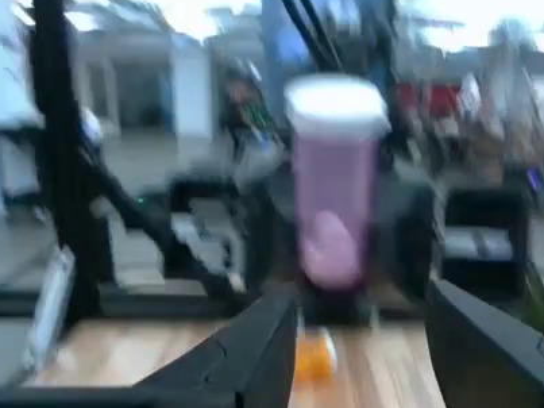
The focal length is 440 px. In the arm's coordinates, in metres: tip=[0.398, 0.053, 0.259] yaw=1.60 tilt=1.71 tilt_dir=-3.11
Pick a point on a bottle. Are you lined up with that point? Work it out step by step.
Bottle: at (332, 199)
Going straight down, the gripper lands: below the image
Gap right in the image ≈ -0.007 m
Gap up in the image ≈ 0.028 m
Image right, in the arm's axes = (cos(yaw), sin(yaw)) = (cos(1.60), sin(1.60)) = (-0.029, 1.000)
Image up, in the arm's axes = (-sin(yaw), cos(yaw)) = (-1.000, -0.029)
Move = gap right × image right + gap up × image up = -0.007 × (-0.029, 1.000) + 0.028 × (-1.000, -0.029) = (-0.028, -0.008) m
New position = tip + move = (0.398, 0.053) + (-0.028, -0.008) = (0.370, 0.045) m
Length of the move = √((-0.028)² + (-0.008)²) = 0.029 m
Lined up (within 0.02 m)? 0.029 ≥ 0.02, so no
